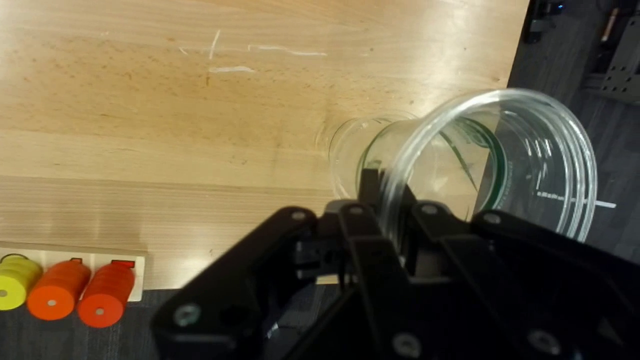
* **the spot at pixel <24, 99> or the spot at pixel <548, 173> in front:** the spot at pixel <548, 173>
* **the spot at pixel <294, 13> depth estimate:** 350 mm
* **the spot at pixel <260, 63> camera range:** 356 mm
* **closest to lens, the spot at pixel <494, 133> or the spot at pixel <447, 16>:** the spot at pixel <494, 133>
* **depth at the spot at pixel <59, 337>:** 1321 mm
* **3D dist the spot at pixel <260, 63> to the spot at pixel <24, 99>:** 206 mm
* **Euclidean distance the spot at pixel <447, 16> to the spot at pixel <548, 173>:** 261 mm
